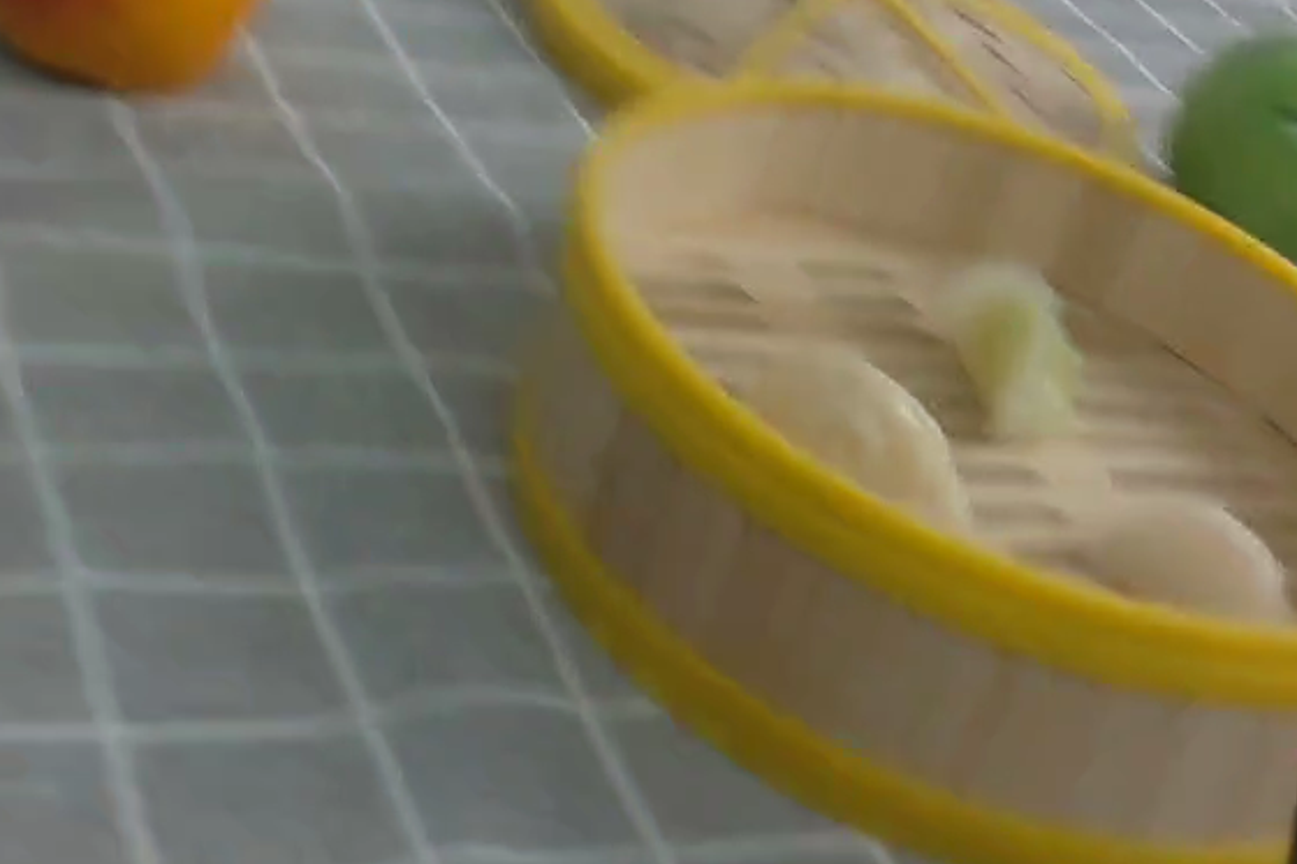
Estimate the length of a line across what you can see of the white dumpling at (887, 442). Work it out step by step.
Actual size ~ 5.6 cm
Edges: (769, 360), (967, 498)
Size in pixels = sqrt((967 - 769)**2 + (498 - 360)**2) = 241 px
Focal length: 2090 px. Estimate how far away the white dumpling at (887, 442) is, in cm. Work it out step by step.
Depth = focal length * actual size / size in pixels = 2090 * 5.6 / 241 = 48.6 cm
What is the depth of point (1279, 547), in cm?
51.1
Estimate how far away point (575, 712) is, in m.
0.43
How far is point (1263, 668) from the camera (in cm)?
40.1
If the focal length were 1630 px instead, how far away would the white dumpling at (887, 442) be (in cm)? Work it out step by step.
Depth = focal length * actual size / size in pixels = 1630 * 5.6 / 241 = 37.9 cm
